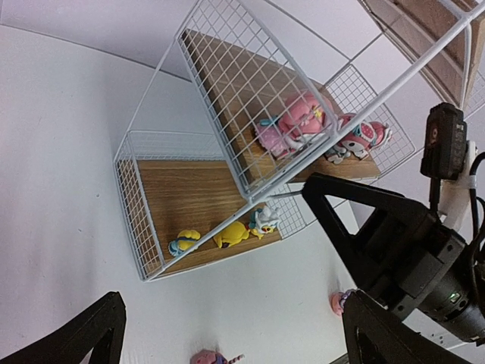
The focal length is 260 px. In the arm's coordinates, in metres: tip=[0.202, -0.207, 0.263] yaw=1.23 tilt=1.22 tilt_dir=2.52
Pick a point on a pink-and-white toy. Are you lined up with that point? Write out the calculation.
Pink-and-white toy: at (371, 136)
Spot straight below the gripper: (106, 327)
Gap right in the picture ≈ 0.134 m
Gap up in the picture ≈ 0.160 m
Picture right, in the arm's axes = (cos(yaw), sin(yaw)) = (cos(1.23), sin(1.23)) = (0.334, 0.942)
Picture up, in the arm's axes = (-sin(yaw), cos(yaw)) = (-0.942, 0.334)
Move = gap right × picture right + gap up × picture up = 0.134 × (0.334, 0.942) + 0.160 × (-0.942, 0.334) = (-0.106, 0.180) m
New position = tip + move = (0.202, -0.207) + (-0.106, 0.180) = (0.096, -0.027) m
Length of the move = √((-0.106)² + 0.180²) = 0.209 m
Lined up (within 0.02 m)? 0.209 ≥ 0.02, so no
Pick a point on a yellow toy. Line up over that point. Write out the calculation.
Yellow toy: at (236, 233)
Spot straight below the gripper: (106, 327)
Gap right in the picture ≈ 0.149 m
Gap up in the picture ≈ 0.161 m
Picture right, in the arm's axes = (cos(yaw), sin(yaw)) = (cos(1.23), sin(1.23)) = (0.334, 0.942)
Picture up, in the arm's axes = (-sin(yaw), cos(yaw)) = (-0.942, 0.334)
Move = gap right × picture right + gap up × picture up = 0.149 × (0.334, 0.942) + 0.161 × (-0.942, 0.334) = (-0.102, 0.194) m
New position = tip + move = (0.202, -0.207) + (-0.102, 0.194) = (0.100, -0.013) m
Length of the move = √((-0.102)² + 0.194²) = 0.219 m
Lined up to begin with (within 0.02 m)? 0.219 ≥ 0.02, so no
